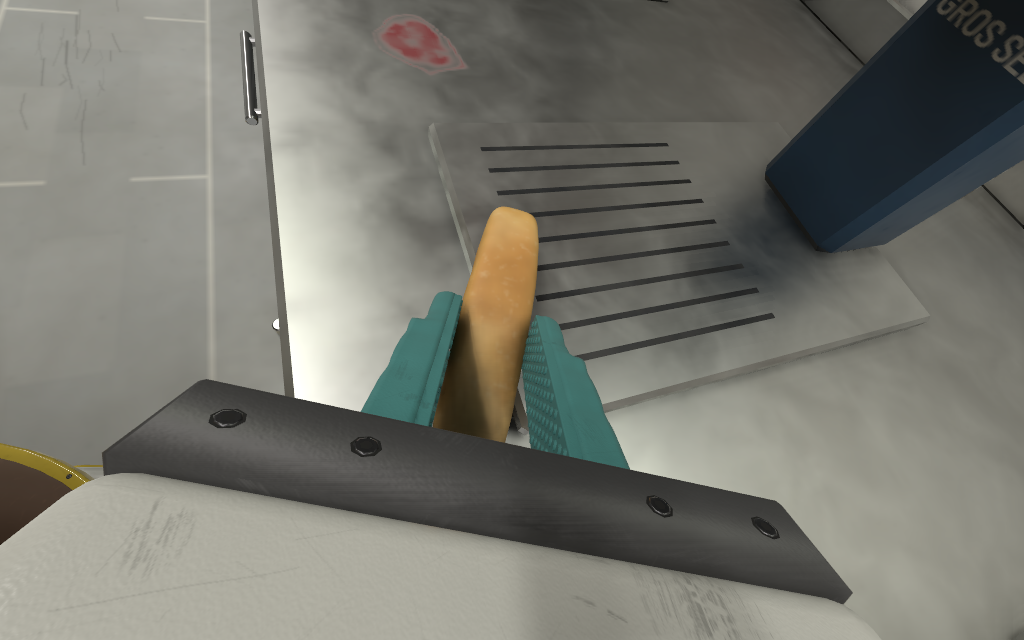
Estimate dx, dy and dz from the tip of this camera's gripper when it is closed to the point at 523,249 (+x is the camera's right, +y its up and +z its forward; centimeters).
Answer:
(1.4, 3.9, 2.0)

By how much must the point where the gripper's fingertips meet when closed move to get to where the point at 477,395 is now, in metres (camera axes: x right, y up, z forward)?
(-0.005, -0.026, -0.019)

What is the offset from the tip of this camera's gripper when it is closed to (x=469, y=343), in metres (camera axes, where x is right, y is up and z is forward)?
(-0.009, -0.006, -0.010)

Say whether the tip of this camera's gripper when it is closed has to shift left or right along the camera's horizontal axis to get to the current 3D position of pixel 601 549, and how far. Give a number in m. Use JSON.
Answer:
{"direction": "right", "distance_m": 0.022}

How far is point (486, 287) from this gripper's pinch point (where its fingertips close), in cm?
2.0

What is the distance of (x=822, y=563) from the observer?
0.229ft

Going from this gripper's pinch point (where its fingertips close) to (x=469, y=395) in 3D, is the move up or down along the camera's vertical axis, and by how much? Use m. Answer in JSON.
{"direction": "down", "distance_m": 0.026}

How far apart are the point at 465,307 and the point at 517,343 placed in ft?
0.094

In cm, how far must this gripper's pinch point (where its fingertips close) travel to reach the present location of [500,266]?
3.2

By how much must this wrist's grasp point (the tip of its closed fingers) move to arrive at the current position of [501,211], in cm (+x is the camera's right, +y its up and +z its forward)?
(0.3, 6.1, 3.2)

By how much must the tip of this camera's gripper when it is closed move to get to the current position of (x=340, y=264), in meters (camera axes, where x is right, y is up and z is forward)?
(-0.088, 0.035, 0.048)

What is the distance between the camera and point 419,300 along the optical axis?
0.235 metres

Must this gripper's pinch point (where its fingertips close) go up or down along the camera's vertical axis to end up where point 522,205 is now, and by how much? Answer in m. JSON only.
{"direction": "up", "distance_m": 0.078}

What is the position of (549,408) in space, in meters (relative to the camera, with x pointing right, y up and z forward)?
(0.011, -0.026, 0.120)

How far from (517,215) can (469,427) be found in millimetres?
115

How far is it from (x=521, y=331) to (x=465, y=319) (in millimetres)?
26

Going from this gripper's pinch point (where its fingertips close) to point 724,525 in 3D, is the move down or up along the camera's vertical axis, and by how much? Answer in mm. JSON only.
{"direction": "down", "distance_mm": 32}

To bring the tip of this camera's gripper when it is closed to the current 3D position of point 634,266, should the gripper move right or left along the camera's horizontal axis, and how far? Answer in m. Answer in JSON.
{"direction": "right", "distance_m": 0.088}

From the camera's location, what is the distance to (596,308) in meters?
0.243

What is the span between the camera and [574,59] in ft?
1.279
